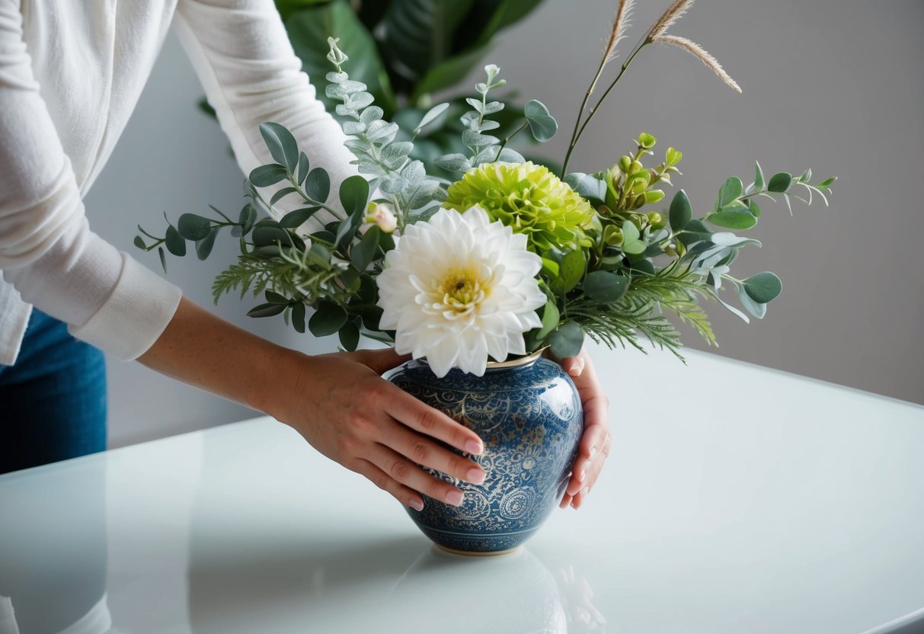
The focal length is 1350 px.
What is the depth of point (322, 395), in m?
1.20
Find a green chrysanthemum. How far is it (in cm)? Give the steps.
Position in the image: (525, 203)
Edge pixels: (461, 179), (585, 225)
Apparent size = sqrt((585 - 461)^2 + (225 - 179)^2) = 132 px
True size: about 11.2 cm
Distance from the camera = focal length * true size / apparent size = 1350 * 11.2 / 132 = 114.5 cm
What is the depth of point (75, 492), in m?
1.44
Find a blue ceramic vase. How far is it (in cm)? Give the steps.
Position in the image: (511, 454)
Edge pixels: (487, 554), (513, 361)
Apparent size = sqrt((513 - 487)^2 + (554 - 361)^2) = 195 px
True size: about 17.0 cm
Distance from the camera = focal length * true size / apparent size = 1350 * 17.0 / 195 = 117.7 cm
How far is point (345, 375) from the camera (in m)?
1.19
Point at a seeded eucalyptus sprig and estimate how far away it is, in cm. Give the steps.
Position in the image: (382, 143)
Edge pixels: (327, 40), (423, 212)
Apparent size = sqrt((423 - 327)^2 + (212 - 40)^2) = 197 px
True size: about 17.7 cm
Distance from the camera = focal length * true size / apparent size = 1350 * 17.7 / 197 = 121.3 cm
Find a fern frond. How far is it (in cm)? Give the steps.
Position in the image: (281, 277)
Edge pixels: (217, 276), (348, 294)
Apparent size = sqrt((348 - 217)^2 + (294 - 276)^2) = 132 px
True size: about 11.3 cm
Distance from the camera = focal length * true size / apparent size = 1350 * 11.3 / 132 = 115.6 cm
